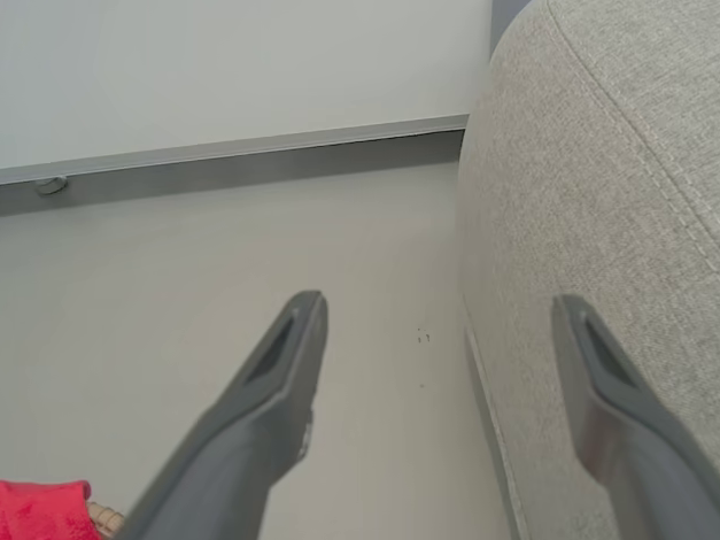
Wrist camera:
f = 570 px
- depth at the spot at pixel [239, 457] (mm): 76
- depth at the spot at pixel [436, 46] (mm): 632
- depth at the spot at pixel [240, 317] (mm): 624
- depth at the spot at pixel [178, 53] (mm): 630
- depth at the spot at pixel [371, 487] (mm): 474
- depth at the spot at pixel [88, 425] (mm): 553
